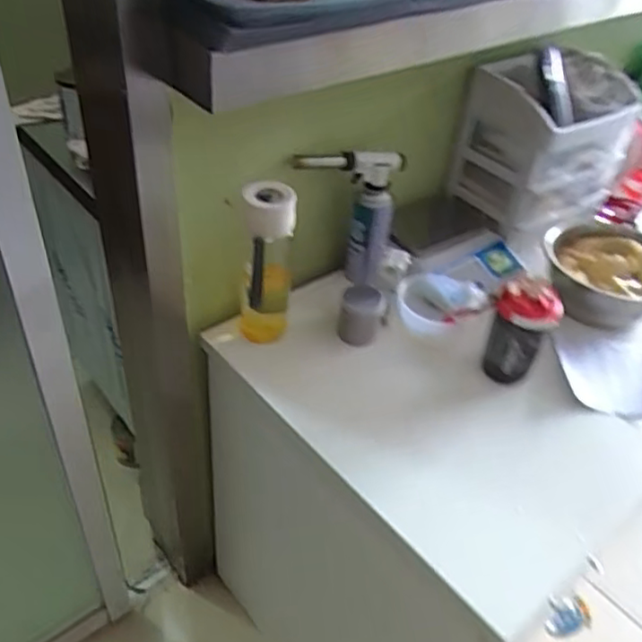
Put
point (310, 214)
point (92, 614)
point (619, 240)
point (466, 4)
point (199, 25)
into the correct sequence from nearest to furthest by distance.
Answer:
point (199, 25) → point (466, 4) → point (310, 214) → point (619, 240) → point (92, 614)

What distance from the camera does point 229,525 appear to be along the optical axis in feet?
4.572

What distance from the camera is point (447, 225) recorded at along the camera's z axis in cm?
141.8

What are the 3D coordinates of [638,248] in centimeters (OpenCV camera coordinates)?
(58.4, -13.3, 118.1)

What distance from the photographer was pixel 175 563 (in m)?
1.532

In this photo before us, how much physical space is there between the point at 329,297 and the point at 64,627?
37.06 inches

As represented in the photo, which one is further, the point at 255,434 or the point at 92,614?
the point at 92,614

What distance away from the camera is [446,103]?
112.4cm

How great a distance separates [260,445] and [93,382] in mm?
629

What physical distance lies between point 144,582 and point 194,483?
289 mm

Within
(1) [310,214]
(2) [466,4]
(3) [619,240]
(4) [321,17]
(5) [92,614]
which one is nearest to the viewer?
(4) [321,17]

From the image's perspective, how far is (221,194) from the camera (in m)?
0.915

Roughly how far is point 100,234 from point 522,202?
757 mm

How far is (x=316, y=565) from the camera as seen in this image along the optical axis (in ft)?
4.373

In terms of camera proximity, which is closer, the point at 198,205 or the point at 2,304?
the point at 2,304

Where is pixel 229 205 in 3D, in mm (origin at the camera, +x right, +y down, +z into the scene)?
(-130, -164, 916)

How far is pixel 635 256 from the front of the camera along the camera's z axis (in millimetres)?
1179

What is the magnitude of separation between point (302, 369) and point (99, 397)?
0.873 meters

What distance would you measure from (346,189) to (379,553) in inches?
28.14

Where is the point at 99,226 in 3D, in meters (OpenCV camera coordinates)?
(-0.384, -0.164, 1.111)

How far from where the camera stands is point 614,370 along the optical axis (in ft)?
3.366

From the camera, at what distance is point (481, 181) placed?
128.6 cm

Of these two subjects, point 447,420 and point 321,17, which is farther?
point 447,420
